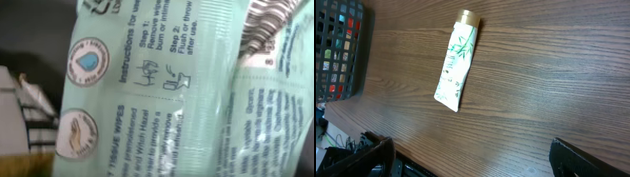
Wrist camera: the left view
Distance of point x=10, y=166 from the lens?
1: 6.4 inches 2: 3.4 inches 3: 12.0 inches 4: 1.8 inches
2
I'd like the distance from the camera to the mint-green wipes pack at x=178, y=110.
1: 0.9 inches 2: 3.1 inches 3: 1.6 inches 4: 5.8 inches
2
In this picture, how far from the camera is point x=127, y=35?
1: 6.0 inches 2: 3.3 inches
2
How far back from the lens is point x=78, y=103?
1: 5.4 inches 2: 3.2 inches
2
